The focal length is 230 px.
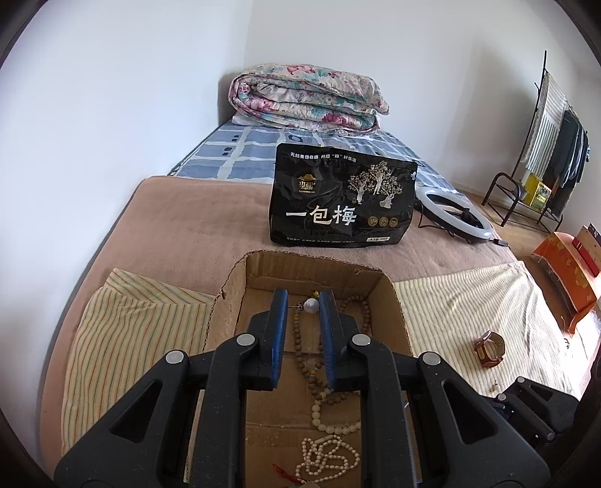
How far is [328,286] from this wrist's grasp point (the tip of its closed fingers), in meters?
0.147

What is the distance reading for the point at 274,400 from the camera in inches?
6.91

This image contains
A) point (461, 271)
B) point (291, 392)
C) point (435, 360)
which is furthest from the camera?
point (461, 271)

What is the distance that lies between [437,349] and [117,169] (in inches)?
23.09

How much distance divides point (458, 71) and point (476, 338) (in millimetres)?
1876

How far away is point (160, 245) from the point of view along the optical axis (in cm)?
30.6

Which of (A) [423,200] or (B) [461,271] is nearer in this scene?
(B) [461,271]

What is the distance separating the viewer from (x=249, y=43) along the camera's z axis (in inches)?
40.63

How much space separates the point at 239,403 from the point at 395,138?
1.539 m

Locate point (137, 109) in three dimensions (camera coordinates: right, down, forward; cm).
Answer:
(-32.6, -25.3, 32.1)

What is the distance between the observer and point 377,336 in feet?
0.771

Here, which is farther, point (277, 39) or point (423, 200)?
point (277, 39)

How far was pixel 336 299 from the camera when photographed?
0.280m

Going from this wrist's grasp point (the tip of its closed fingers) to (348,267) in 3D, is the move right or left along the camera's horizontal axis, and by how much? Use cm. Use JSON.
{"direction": "right", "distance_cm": 5.2}

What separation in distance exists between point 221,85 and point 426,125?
1.445 meters

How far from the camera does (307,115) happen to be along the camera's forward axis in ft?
3.111

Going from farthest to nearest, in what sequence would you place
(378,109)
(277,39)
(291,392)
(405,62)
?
(405,62)
(277,39)
(378,109)
(291,392)

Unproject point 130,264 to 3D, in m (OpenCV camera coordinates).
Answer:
(-0.245, 0.040, 0.264)

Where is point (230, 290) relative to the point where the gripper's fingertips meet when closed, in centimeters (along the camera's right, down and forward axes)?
(-6.9, 1.8, 8.3)

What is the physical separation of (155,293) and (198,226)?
14.6 centimetres

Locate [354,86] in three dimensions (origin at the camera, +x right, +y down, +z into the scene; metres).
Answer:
(0.233, -0.666, 0.851)

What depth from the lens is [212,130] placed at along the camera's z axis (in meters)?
0.866

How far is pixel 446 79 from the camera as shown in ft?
3.813

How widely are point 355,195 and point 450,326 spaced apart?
0.251m

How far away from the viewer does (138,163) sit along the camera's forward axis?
382mm

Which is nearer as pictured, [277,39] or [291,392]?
[291,392]

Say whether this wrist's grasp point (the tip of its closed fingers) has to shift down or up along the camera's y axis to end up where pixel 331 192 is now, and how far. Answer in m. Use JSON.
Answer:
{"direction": "up", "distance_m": 0.100}
